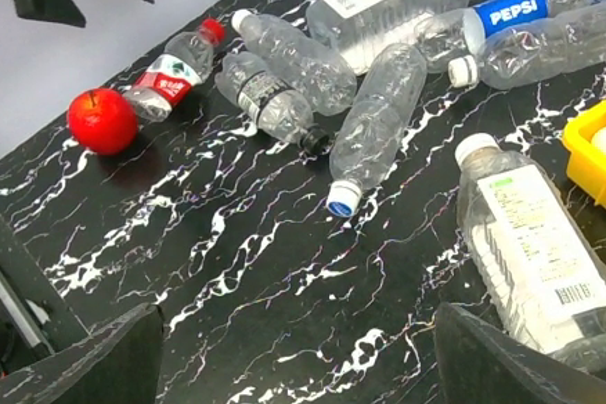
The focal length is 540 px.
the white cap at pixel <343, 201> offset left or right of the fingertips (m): right: 0.04
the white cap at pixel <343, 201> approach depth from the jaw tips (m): 0.29
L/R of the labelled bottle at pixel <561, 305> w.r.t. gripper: right
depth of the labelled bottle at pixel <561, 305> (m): 0.39
